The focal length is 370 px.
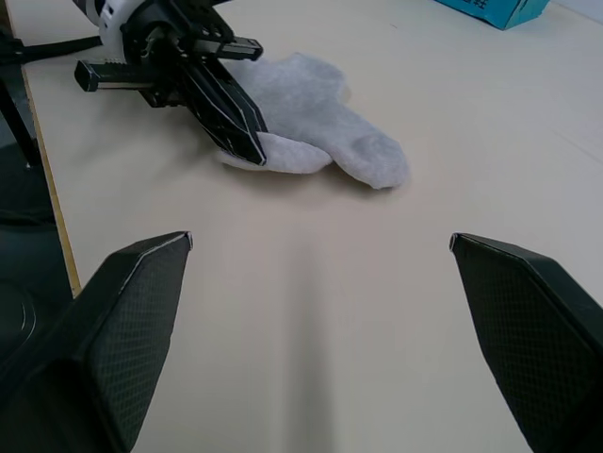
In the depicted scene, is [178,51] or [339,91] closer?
[178,51]

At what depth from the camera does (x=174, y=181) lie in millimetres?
219

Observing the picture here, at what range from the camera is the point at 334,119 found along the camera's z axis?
0.886ft

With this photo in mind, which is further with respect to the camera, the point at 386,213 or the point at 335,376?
the point at 386,213

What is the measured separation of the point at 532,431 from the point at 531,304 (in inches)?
0.91

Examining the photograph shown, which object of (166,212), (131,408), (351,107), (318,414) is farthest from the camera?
(351,107)

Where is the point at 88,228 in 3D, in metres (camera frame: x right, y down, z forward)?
(-0.113, 0.004, 0.193)

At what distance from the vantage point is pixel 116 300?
6.2 cm

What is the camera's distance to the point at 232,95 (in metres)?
0.22

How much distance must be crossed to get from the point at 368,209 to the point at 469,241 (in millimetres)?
131

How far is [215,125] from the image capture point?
219 millimetres

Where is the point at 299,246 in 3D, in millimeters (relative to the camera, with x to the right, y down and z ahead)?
(-2, 14, 201)

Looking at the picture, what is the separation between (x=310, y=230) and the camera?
20.9 cm

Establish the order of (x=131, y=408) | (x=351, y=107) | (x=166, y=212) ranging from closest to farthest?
(x=131, y=408) < (x=166, y=212) < (x=351, y=107)

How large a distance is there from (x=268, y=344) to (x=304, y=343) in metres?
0.02

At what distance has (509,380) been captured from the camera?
7.4 centimetres

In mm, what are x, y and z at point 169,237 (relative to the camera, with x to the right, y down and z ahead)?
(-34, 4, 93)

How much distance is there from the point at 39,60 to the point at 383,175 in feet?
0.93

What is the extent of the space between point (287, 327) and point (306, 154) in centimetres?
10.7

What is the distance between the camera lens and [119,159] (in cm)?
22.8

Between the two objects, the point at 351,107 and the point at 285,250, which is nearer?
the point at 285,250

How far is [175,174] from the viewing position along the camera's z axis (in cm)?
22.3
